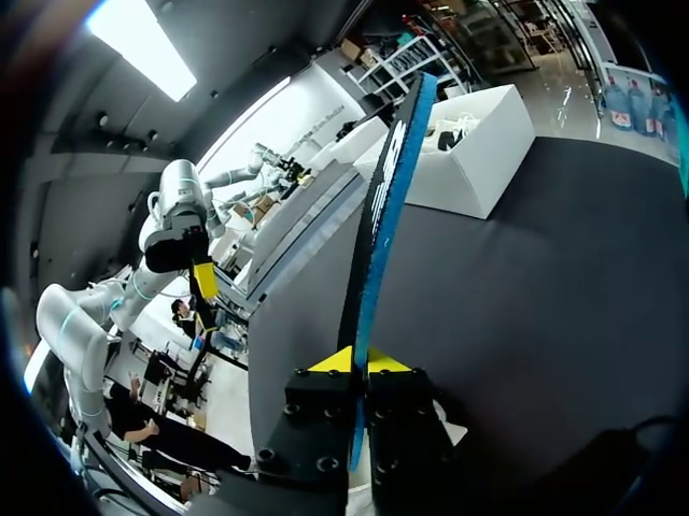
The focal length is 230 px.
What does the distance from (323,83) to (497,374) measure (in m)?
5.25

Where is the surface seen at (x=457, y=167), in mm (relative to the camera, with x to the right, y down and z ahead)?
(140, -142, 286)

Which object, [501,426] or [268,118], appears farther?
[268,118]

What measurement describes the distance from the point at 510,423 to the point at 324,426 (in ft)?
0.71

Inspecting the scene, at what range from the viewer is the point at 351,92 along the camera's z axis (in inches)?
145.39

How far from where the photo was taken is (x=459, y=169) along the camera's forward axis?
0.941ft

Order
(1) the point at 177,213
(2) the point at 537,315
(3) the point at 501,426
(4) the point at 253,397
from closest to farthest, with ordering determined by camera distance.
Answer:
(3) the point at 501,426
(2) the point at 537,315
(1) the point at 177,213
(4) the point at 253,397

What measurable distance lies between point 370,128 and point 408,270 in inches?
45.55

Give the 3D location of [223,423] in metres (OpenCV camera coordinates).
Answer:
(-1.748, 2.020, 1.948)

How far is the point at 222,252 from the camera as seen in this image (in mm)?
3928

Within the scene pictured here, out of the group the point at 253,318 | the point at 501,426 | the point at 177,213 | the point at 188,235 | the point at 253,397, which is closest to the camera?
the point at 501,426

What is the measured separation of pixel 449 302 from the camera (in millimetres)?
302

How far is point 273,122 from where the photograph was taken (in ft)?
11.76

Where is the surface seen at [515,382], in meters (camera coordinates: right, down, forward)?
(0.164, 0.125, 0.175)

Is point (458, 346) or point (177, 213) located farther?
point (177, 213)

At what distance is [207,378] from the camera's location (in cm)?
312.4

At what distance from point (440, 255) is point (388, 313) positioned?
0.13 metres

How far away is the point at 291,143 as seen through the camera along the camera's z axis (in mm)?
3841

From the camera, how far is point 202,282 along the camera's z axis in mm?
218

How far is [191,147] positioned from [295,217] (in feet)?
12.90

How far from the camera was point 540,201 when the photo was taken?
0.27 meters

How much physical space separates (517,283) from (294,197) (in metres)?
2.18

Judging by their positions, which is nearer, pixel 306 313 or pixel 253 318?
pixel 306 313
